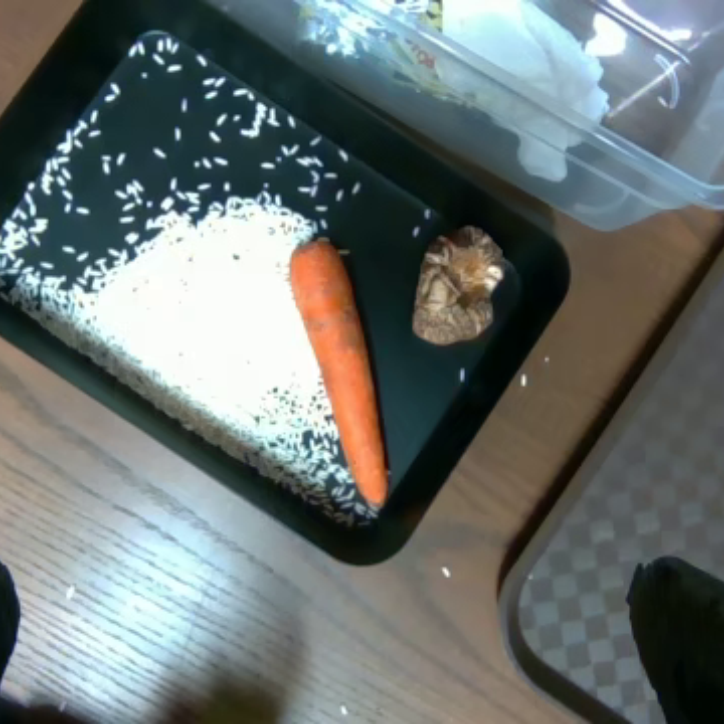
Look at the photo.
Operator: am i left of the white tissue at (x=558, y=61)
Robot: Yes.
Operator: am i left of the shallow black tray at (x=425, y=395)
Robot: Yes.
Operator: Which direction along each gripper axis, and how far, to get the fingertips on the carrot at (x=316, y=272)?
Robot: Left by 6 mm, then down by 31 mm, then forward by 241 mm.
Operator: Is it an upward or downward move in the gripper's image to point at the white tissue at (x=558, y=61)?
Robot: Up.
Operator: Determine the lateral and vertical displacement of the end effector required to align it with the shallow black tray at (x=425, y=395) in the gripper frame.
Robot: Right by 51 mm, then down by 95 mm.
